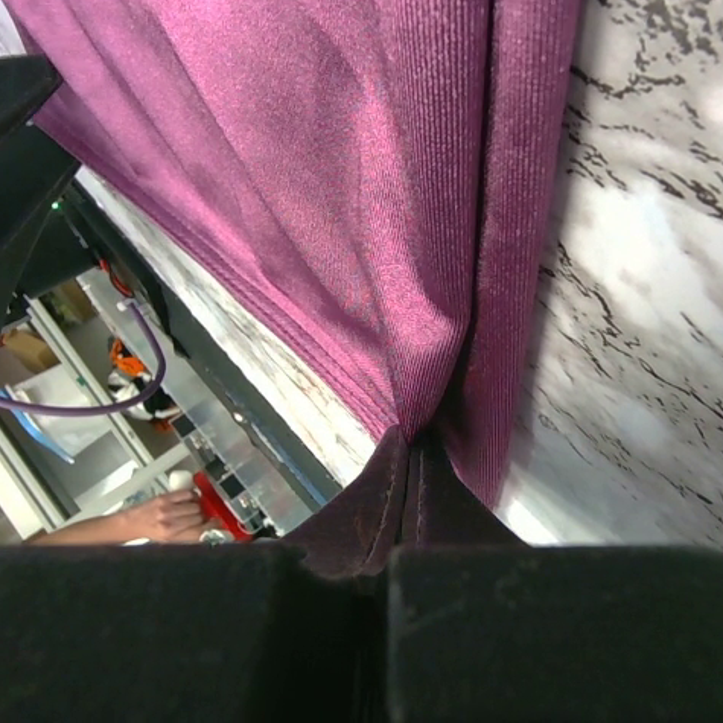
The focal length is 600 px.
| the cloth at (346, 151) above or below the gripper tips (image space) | above |
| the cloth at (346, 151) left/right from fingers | 1.1 cm to the left |
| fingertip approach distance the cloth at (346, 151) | 2.0 cm |
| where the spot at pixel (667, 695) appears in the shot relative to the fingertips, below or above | below |
